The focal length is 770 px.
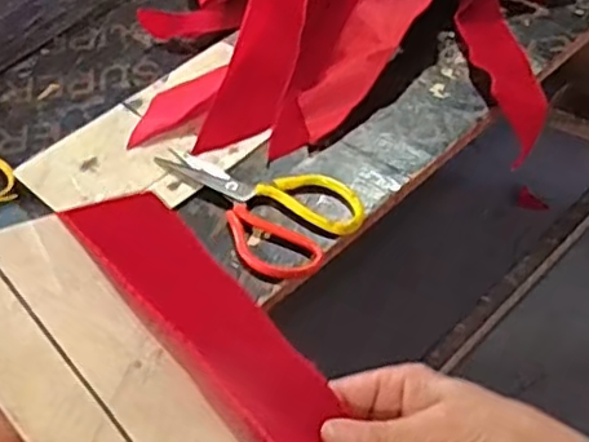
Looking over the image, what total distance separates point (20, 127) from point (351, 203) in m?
0.36

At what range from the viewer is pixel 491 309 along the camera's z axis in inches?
50.93

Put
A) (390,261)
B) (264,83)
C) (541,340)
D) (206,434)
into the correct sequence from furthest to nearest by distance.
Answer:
(390,261) → (541,340) → (264,83) → (206,434)

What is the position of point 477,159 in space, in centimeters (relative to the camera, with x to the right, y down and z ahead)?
(38.3, -12.8, 165.8)

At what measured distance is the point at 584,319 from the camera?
4.429 ft

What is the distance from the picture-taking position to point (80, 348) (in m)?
0.32

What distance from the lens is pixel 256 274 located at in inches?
25.17

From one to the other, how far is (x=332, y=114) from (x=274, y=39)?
93mm

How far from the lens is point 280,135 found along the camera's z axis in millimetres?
743

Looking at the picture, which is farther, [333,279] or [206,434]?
[333,279]

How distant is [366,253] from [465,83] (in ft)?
2.53

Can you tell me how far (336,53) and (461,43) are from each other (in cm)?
14.1

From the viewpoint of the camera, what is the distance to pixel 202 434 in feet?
1.04

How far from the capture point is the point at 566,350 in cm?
133.2

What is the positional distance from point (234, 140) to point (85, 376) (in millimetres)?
454

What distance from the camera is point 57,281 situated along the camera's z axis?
13.06 inches

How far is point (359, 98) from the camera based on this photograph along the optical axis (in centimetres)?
74.7

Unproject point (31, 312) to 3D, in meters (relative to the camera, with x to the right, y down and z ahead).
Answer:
(-0.109, 0.038, 0.314)

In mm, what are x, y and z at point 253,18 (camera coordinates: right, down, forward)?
(-40, -195, 754)

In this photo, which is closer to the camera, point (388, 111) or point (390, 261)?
point (388, 111)

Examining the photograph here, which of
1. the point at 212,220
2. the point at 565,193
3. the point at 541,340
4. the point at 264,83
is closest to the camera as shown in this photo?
the point at 212,220

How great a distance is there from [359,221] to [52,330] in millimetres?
383
